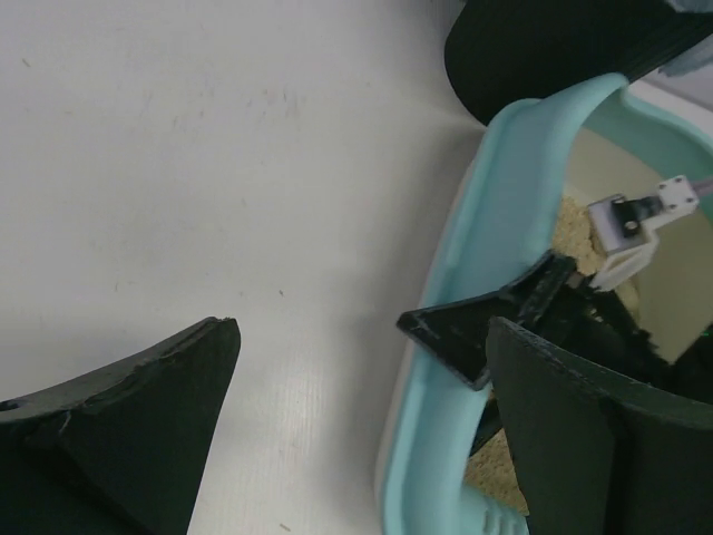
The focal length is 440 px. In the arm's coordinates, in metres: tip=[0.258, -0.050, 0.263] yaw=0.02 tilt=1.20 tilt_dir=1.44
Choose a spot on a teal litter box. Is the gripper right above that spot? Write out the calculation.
Teal litter box: pixel (591, 142)
Where the gripper would land: (255, 372)
Error right in the picture ≈ 0.324 m
Error up in the picture ≈ 0.244 m
Picture right, in the arm's axes = (cos(yaw), sin(yaw)) = (cos(0.02), sin(0.02)) = (1.000, 0.020)
Picture up, in the arm's axes = (-sin(yaw), cos(yaw)) = (-0.020, 1.000)
Move = error right × picture right + error up × picture up = 0.324 × (1.000, 0.020) + 0.244 × (-0.020, 1.000) = (0.319, 0.250) m
Target = tip + move = (0.258, -0.050) + (0.319, 0.250) = (0.577, 0.200) m
Length of the move = √(0.319² + 0.250²) = 0.405 m
Lined up (within 0.02 m)? 0.405 ≥ 0.02, so no
